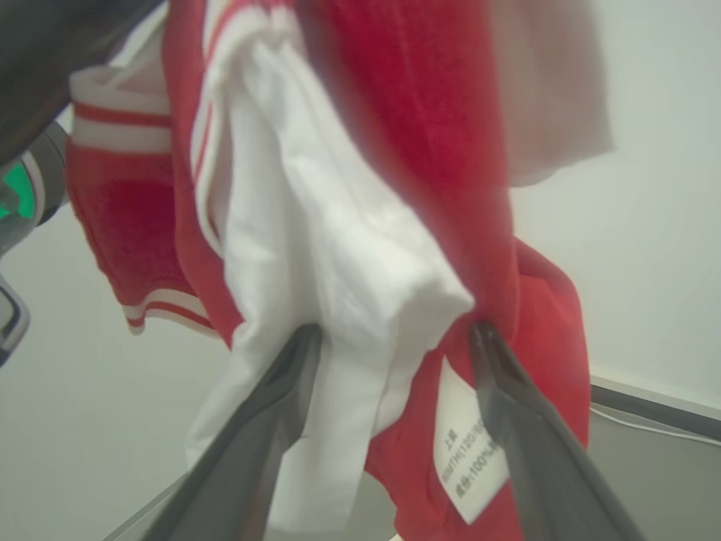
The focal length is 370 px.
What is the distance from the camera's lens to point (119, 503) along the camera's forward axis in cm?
60.3

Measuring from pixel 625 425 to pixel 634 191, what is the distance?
42.3 centimetres

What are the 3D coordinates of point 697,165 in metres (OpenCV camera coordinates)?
(0.407, -0.129, 0.420)

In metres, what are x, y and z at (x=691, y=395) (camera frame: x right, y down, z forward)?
(0.531, 0.199, 0.533)

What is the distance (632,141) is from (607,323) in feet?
0.96

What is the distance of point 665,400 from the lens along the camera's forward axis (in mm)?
563

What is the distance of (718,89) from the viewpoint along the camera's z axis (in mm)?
380

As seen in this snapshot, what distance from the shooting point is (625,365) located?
1.942 ft

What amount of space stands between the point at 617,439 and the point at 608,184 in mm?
436

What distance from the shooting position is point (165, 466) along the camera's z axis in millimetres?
648

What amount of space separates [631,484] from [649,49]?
1.993ft

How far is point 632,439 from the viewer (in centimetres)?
58.5

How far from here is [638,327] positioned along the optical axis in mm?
552

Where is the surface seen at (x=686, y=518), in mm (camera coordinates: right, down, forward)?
(468, 355, 455)

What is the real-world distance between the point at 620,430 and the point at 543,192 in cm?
44.7

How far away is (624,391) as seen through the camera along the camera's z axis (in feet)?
2.01

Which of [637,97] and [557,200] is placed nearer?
[637,97]

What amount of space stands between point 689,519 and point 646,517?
0.06 meters

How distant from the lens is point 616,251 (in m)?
0.53
